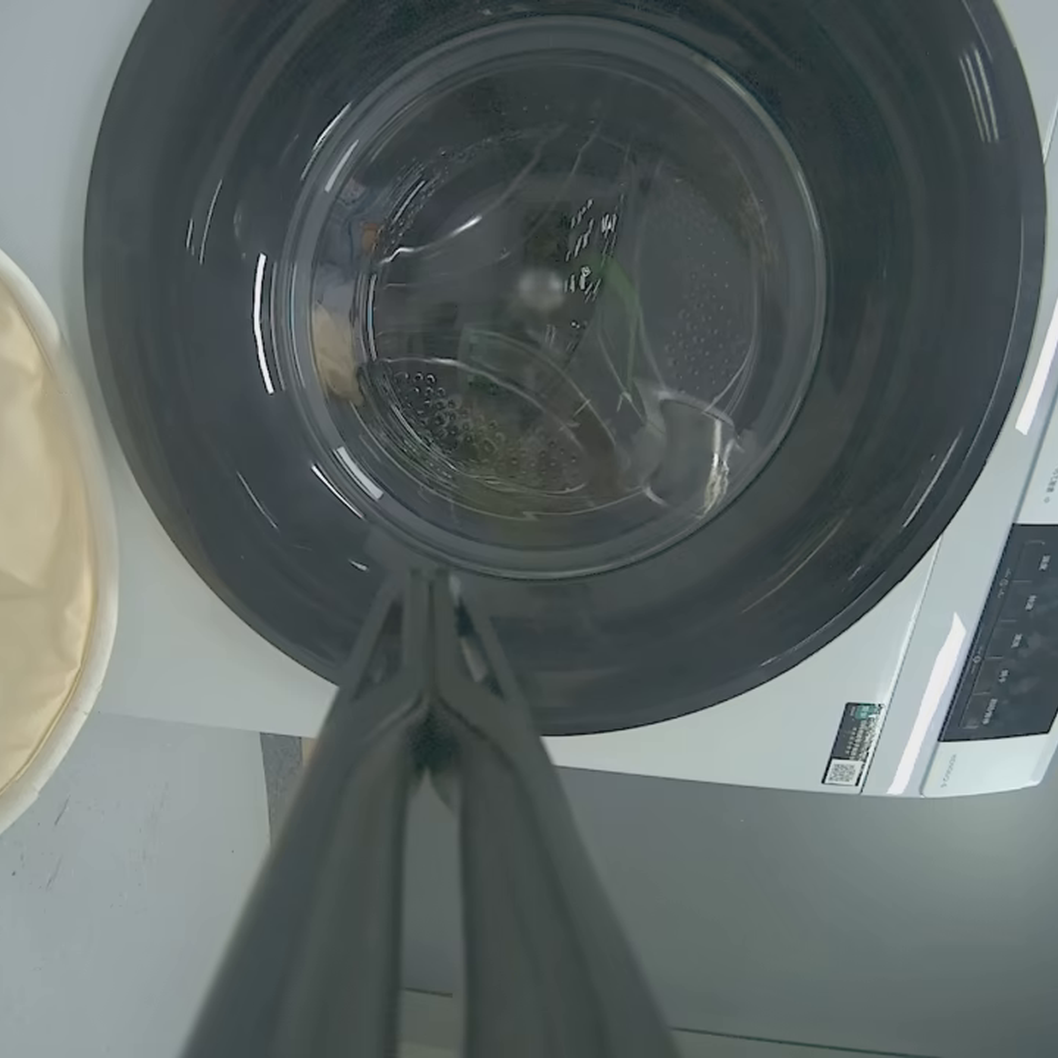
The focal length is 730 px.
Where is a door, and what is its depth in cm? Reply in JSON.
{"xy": [908, 296], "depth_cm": 36.3}
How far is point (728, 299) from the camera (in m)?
0.402
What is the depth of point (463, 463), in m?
0.469
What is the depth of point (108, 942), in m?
0.890
